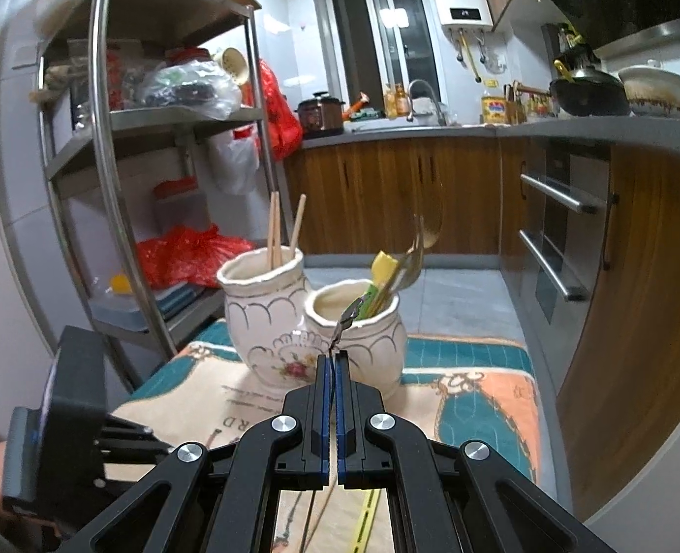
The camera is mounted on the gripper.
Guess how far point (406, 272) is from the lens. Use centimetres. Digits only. 25.8
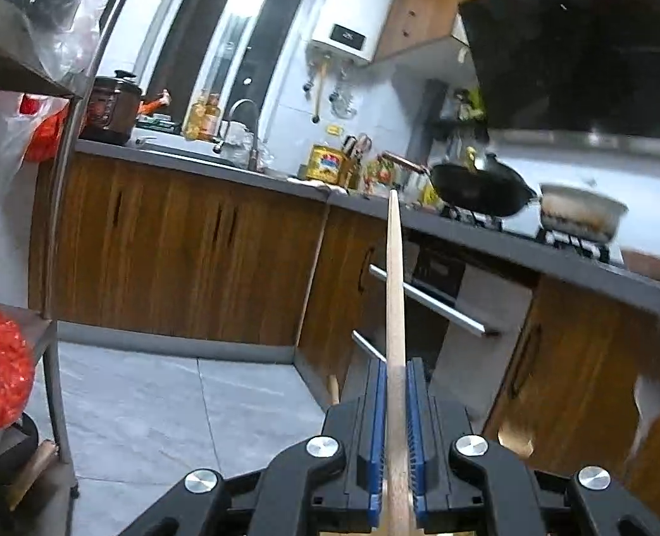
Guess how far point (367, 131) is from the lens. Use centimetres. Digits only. 197.1
